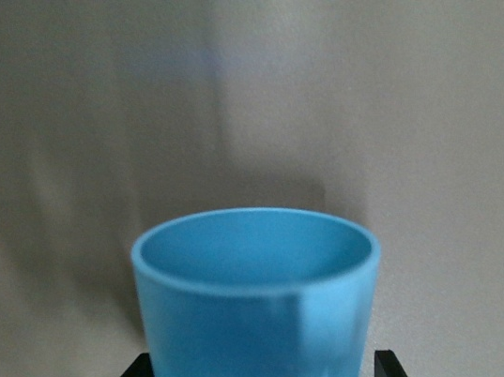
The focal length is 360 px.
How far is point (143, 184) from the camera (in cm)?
15.0
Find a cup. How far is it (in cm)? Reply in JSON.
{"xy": [257, 324], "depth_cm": 10.2}
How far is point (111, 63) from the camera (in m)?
0.142
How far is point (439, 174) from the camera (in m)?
0.162
